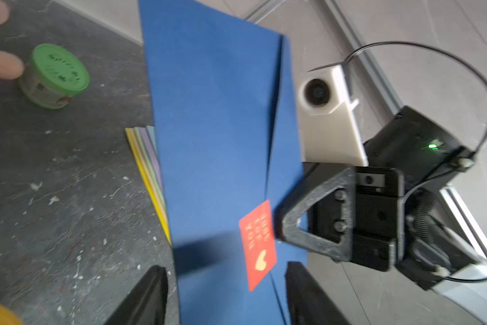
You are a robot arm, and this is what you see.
**Question:** Distance of the envelope at <218, 63> from the gripper fingertips in centimetres?
**Answer:** 8.9 cm from the fingertips.

